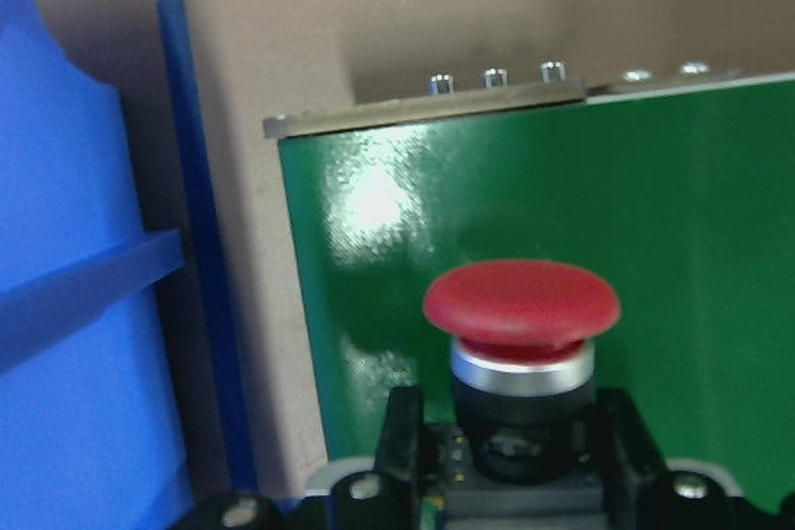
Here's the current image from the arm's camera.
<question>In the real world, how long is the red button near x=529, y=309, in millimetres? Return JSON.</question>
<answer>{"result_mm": 38}</answer>
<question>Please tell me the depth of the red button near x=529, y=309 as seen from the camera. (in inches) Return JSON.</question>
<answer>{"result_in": 4.9}</answer>
